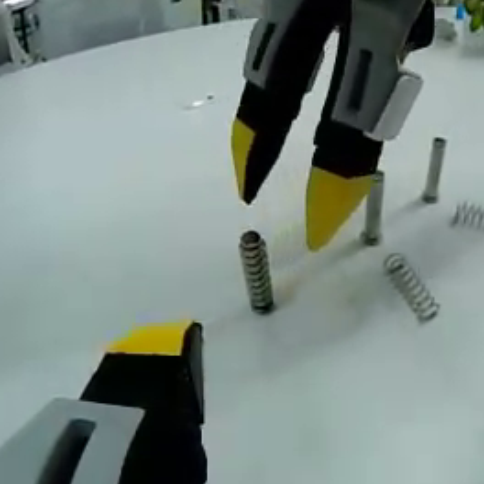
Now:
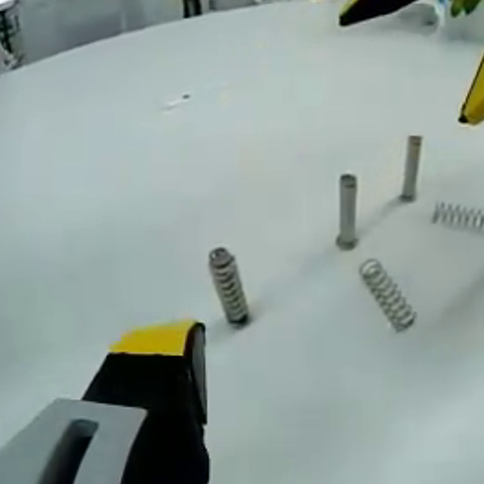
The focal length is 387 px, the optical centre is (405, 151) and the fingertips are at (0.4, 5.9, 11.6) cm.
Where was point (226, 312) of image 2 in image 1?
[251, 298]
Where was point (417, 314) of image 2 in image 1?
[440, 306]
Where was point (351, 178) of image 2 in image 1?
[378, 174]
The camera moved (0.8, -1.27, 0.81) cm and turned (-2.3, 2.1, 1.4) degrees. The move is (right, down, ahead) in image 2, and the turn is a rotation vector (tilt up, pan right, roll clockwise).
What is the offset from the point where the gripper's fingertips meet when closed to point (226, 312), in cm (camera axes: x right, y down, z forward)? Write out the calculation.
In image 1: (251, 298)
Lens distortion: too large to triangulate
Estimated depth ≈ 19.8 cm
Right of the camera ≈ -10.6 cm
Down from the camera ≈ 9.6 cm
Offset = (right, down, depth) - fingertips = (-10.6, 9.6, 19.8) - (0.4, 5.9, 11.6) = (-11.0, 3.7, 8.2) cm
If I closed now, would that point be between the fingertips? no
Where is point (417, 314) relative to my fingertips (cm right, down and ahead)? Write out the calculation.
In image 1: (440, 306)
Lens distortion: noticeable, but triangulation still works here
Without the rotation = (440, 306) rotated by (2.3, -2.1, -1.4) degrees = (429, 287)
Shift in y = 287 - 314 = -27 px
Pixels from centre = 287 - 151 = 136 px
Depth = (focal length × move down - pixels from centre × move ahead) / shift = (387 × (-1.27) - 136 × 0.81) / (-27) = (-491.49 - 110.16) / (-27) = -601.65 / (-27) = 22.3 cm
Right of the camera ≈ 0.7 cm
Down from the camera ≈ 10.0 cm
Offset = (right, down, depth) - fingertips = (0.7, 10.0, 22.3) - (0.4, 5.9, 11.6) = (0.3, 4.1, 10.7) cm
If I closed now, would that point be between the fingertips? no
